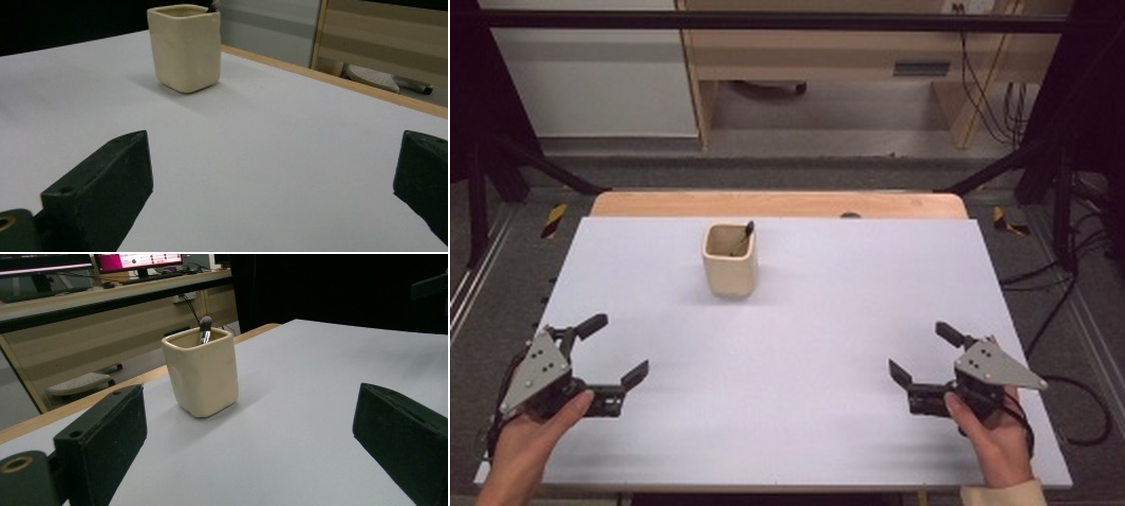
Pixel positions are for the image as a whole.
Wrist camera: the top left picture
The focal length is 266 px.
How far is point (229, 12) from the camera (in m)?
1.758
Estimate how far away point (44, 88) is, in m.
0.380
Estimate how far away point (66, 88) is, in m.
0.384
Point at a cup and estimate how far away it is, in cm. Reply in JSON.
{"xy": [185, 47], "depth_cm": 34.4}
